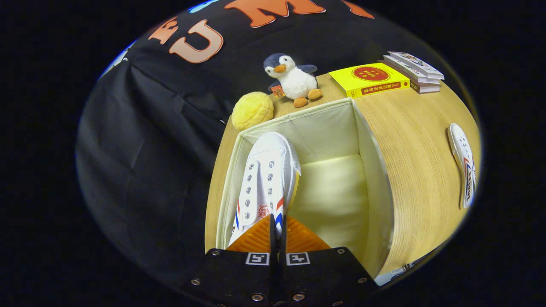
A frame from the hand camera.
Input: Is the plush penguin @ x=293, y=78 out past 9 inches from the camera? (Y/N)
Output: Y
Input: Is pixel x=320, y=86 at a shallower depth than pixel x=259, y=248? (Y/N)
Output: N
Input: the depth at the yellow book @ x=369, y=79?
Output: 11.8 inches
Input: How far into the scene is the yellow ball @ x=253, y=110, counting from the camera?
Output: 16.2 inches
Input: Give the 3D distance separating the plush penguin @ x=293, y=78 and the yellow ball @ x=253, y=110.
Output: 6.9 inches
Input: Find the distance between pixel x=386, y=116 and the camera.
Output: 10.5 inches
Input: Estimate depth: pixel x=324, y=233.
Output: 8.9 inches
